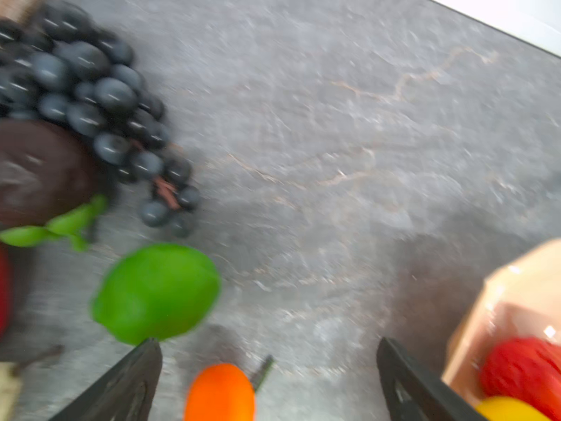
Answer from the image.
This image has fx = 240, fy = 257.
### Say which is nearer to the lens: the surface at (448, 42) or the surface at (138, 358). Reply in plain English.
Looks like the surface at (138, 358).

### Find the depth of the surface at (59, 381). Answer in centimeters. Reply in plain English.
I'd say 13.2 cm.

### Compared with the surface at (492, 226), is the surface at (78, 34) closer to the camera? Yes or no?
Yes.

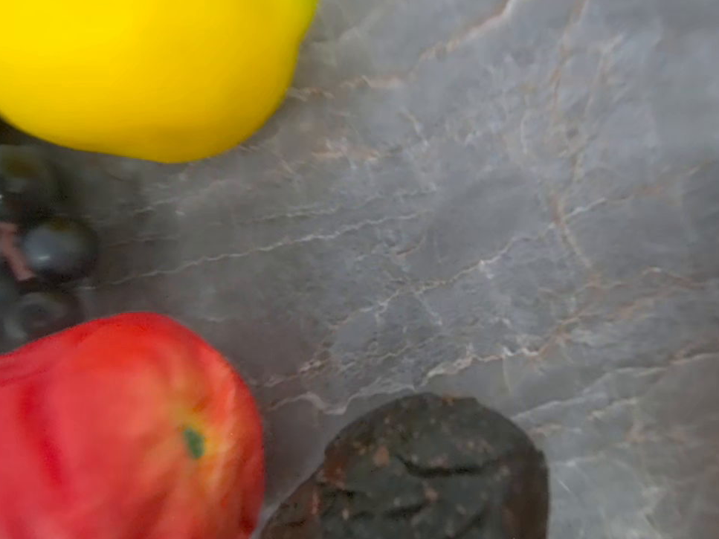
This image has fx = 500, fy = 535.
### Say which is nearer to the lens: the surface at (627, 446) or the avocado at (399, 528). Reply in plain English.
Looks like the avocado at (399, 528).

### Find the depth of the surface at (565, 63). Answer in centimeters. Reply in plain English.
I'd say 12.7 cm.

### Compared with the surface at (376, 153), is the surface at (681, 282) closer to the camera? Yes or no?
Yes.

